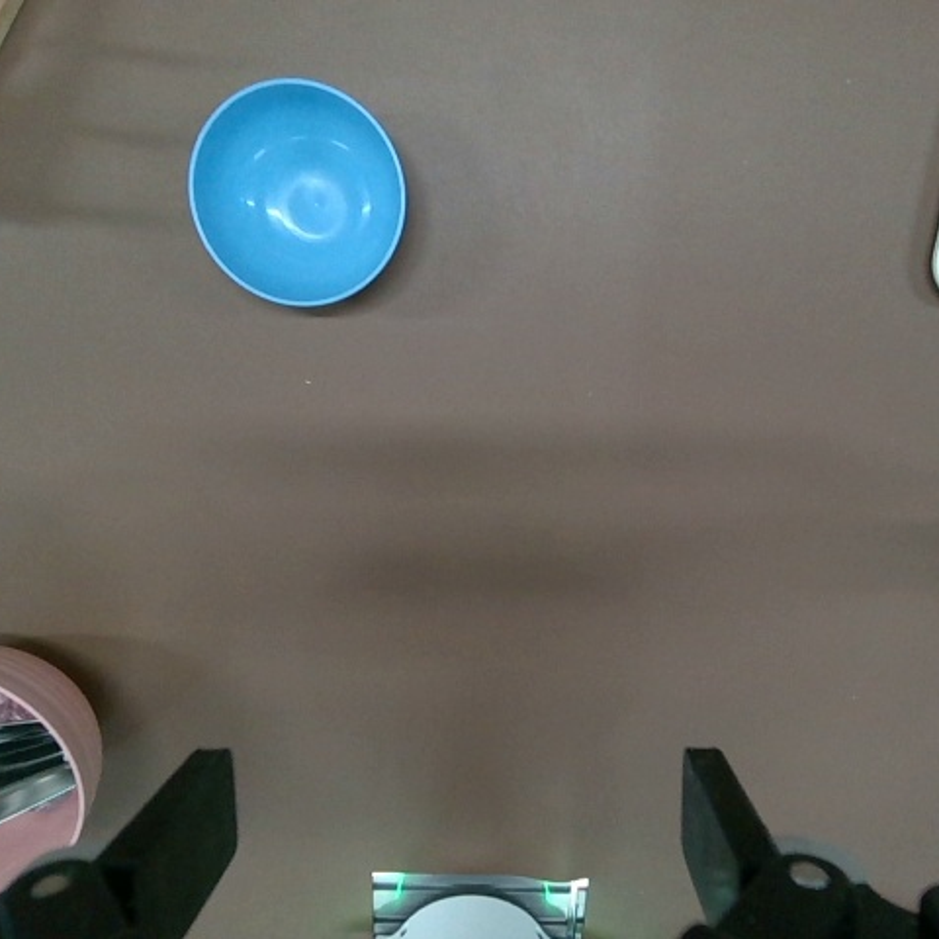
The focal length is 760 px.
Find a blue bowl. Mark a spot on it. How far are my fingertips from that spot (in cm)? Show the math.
Where the fingertips would meet: pixel (461, 764), depth ≈ 16.4 cm
Blue bowl: pixel (296, 175), depth ≈ 50.0 cm
Ahead = object depth - fingertip depth = 50.0 - 16.4 = 33.6 cm
Right of the fingertips ≈ -13.1 cm
Down from the fingertips ≈ -26.3 cm
Total distance = √(ahead² + right² + down²) = √(33.6² + (-13.1)² + (-26.3)²) = 44.6 cm
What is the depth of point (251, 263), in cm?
49.5
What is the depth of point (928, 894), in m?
0.098
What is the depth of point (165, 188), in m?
0.513
